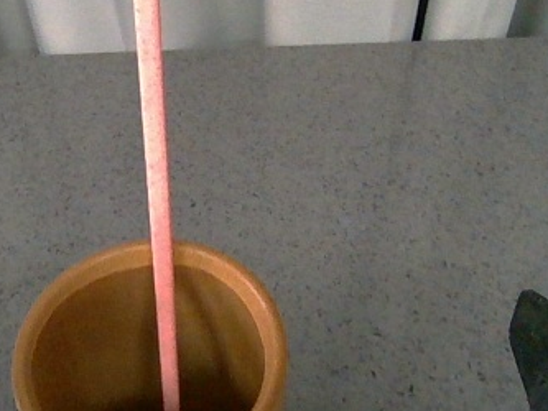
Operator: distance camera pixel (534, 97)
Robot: 0.487m.
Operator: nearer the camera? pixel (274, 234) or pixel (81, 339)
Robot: Pixel (81, 339).
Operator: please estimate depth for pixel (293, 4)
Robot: 0.505m.
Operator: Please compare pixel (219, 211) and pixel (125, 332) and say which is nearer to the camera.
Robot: Pixel (125, 332).
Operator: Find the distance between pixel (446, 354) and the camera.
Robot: 0.342m.
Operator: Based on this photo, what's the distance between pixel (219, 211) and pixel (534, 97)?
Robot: 0.244m.
